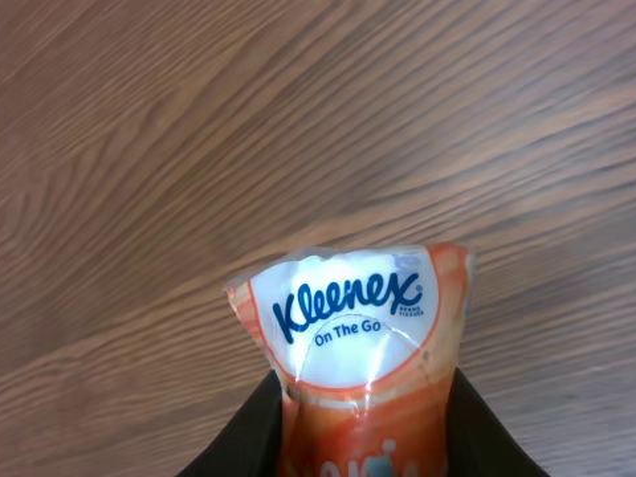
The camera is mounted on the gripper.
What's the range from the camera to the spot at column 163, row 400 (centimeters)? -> About 29.4 cm.
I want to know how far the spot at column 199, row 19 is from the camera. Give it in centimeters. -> About 27.6 cm.
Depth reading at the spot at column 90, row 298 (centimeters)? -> About 32.1 cm.
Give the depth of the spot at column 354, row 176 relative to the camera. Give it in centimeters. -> About 23.3 cm.
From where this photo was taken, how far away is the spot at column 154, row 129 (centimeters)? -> About 29.3 cm.
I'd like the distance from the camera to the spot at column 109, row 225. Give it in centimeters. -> About 31.2 cm.
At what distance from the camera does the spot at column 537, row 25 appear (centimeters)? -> About 19.2 cm.
